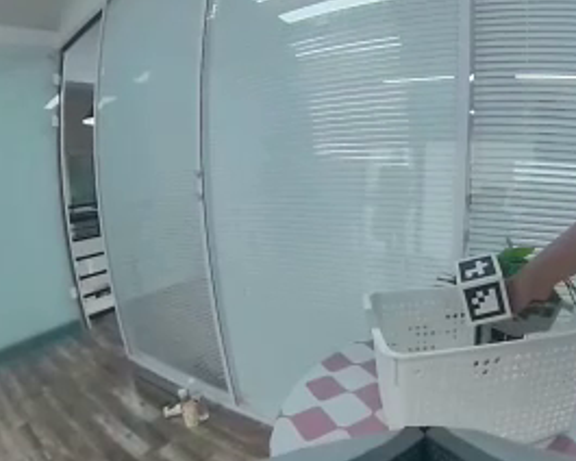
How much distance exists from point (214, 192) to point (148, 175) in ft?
1.798

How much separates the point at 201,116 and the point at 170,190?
410 mm

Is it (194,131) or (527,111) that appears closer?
(527,111)

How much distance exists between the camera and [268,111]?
1299mm

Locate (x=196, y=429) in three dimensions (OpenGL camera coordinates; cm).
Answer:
(-53.0, -97.7, -161.2)

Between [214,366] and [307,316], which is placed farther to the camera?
[214,366]

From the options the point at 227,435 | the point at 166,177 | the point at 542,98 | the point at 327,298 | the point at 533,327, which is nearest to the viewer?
the point at 533,327

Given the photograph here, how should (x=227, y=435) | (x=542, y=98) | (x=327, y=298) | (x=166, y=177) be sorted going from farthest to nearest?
(x=166, y=177), (x=227, y=435), (x=327, y=298), (x=542, y=98)

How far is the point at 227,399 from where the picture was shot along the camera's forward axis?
1750 millimetres

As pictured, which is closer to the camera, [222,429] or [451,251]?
[451,251]

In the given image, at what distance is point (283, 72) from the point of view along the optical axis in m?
1.238

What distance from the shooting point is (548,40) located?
645 mm

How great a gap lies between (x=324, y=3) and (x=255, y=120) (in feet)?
1.646

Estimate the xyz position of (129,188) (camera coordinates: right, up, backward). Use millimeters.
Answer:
(-928, 249, -2031)

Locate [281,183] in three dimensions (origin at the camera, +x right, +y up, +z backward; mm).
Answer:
(-27, 174, -1292)

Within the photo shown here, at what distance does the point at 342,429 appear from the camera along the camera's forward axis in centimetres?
52.7

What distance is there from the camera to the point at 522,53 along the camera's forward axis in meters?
0.696

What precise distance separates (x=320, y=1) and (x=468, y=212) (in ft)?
3.020

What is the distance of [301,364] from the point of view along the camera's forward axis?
136.9 centimetres

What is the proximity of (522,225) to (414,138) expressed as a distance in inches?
16.57

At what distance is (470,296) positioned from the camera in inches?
14.93

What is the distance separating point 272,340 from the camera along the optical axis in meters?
1.451

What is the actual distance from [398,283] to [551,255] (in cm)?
71.3
